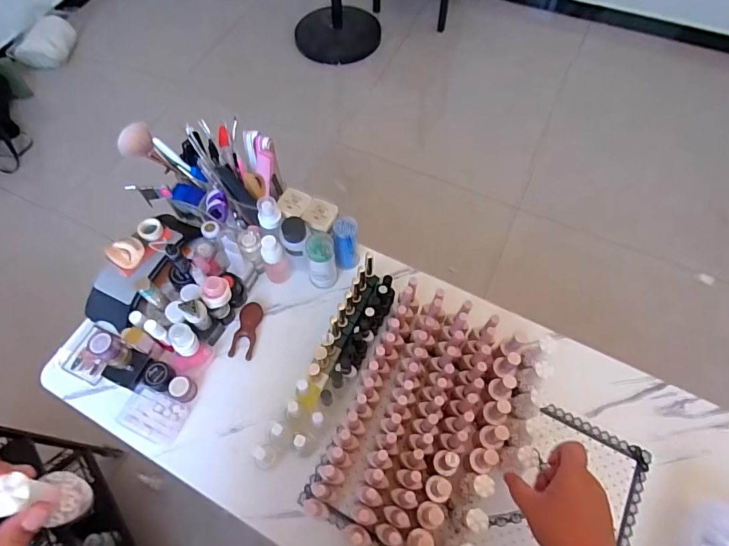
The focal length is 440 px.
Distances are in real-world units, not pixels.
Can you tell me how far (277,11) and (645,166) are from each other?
1.94 metres

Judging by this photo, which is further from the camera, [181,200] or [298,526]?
[181,200]

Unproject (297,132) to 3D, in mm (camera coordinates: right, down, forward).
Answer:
(-391, -811, 2538)

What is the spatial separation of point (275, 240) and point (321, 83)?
201.8cm

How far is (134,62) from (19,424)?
1.82 meters

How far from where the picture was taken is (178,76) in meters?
2.36

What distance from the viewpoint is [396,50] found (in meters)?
2.23

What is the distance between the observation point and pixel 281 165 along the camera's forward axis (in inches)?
101.50

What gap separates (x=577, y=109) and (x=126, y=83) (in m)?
2.19

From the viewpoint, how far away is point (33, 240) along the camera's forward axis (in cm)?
191.2

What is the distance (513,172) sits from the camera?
1.81m

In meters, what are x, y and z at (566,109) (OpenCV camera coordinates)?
(0.881, -0.719, 2.015)

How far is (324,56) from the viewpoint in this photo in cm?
209.5

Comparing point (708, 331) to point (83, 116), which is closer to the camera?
point (708, 331)

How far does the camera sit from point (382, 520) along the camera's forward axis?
1.815 feet

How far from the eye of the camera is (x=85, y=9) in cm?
214.5

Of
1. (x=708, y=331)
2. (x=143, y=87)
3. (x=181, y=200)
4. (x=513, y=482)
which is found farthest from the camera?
(x=143, y=87)

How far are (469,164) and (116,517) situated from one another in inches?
71.19

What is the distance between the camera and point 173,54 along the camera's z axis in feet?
7.69

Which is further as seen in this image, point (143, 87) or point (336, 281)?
point (143, 87)

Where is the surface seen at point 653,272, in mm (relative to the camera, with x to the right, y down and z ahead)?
(1098, -2, 1773)

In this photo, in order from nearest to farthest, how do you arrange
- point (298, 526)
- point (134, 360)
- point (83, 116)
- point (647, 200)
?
point (298, 526), point (134, 360), point (647, 200), point (83, 116)

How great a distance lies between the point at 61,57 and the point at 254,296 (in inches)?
78.52
